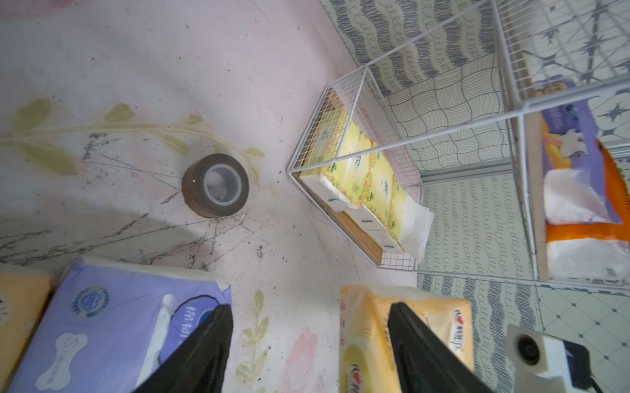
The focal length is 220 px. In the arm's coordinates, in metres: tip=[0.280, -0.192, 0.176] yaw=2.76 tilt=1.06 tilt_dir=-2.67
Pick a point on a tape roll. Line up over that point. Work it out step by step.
Tape roll: at (215, 182)
Where the gripper would land: (204, 290)
Gap right in the picture ~ 0.013 m
Gap up in the picture ~ 0.085 m
Picture right, in the arm's axes = (cos(yaw), sin(yaw)) = (cos(2.76), sin(2.76)) = (-0.928, 0.372)
Picture up, in the arm's axes = (-sin(yaw), cos(yaw)) = (-0.372, -0.928)
Move = gap right * picture right + gap up * picture up = 0.013 * (-0.928, 0.372) + 0.085 * (-0.372, -0.928) = (-0.044, -0.074) m
Target = tip + move = (0.280, -0.192) + (-0.044, -0.074) = (0.236, -0.266) m
Distance to move = sqrt((-0.044)**2 + (-0.074)**2) = 0.086 m
Lined up to begin with (within 0.02 m)? 0.086 >= 0.02, so no
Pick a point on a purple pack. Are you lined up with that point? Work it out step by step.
Purple pack: at (123, 311)
Where the gripper would land: (204, 290)
Gap right in the picture ~ -0.045 m
Gap up in the picture ~ -0.006 m
Picture right, in the arm's axes = (cos(yaw), sin(yaw)) = (cos(2.76), sin(2.76)) = (-0.928, 0.372)
Picture up, in the arm's axes = (-sin(yaw), cos(yaw)) = (-0.372, -0.928)
Move = gap right * picture right + gap up * picture up = -0.045 * (-0.928, 0.372) + (-0.006) * (-0.372, -0.928) = (0.044, -0.011) m
Target = tip + move = (0.280, -0.192) + (0.044, -0.011) = (0.324, -0.203) m
Distance to move = sqrt(0.044**2 + (-0.011)**2) = 0.045 m
Lined up (within 0.02 m)? 0.045 >= 0.02, so no
